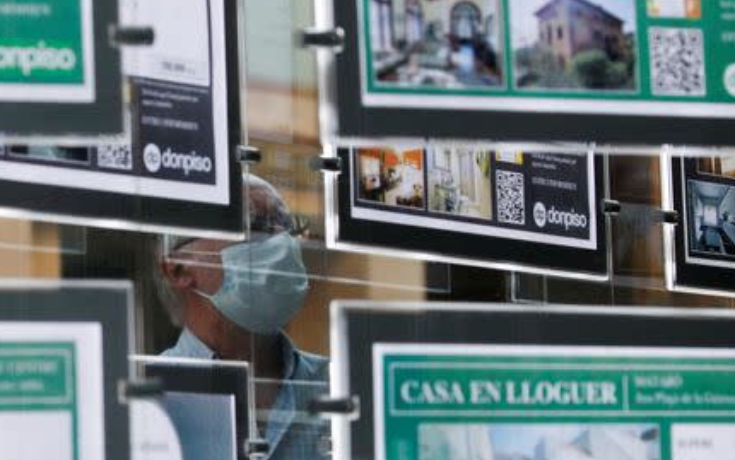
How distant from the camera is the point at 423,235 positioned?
13.8 ft

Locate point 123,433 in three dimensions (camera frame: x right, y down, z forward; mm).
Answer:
(-388, 324, 3476)

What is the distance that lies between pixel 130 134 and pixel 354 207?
0.51 metres

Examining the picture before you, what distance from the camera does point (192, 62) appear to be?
4.00m

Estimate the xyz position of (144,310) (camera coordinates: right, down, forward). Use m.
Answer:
(-0.38, 0.14, 3.76)

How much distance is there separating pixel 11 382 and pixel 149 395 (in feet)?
1.00

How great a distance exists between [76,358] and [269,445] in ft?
2.05

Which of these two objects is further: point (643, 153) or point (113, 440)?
point (643, 153)

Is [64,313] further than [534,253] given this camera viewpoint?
No

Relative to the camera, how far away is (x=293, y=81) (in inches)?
161

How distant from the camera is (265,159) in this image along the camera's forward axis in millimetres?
4075

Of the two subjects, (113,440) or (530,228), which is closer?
(113,440)

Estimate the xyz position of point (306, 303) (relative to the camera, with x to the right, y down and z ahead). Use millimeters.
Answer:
(-110, 134, 3989)

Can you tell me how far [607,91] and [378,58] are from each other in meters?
0.46

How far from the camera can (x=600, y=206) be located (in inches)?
180

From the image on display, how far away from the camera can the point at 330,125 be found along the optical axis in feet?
13.2

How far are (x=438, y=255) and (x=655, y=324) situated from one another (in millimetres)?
428

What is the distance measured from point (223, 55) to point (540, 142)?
61 centimetres

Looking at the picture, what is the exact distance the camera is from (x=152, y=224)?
3.83 meters

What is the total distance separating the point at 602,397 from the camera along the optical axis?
13.3ft

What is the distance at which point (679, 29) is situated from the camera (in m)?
4.21
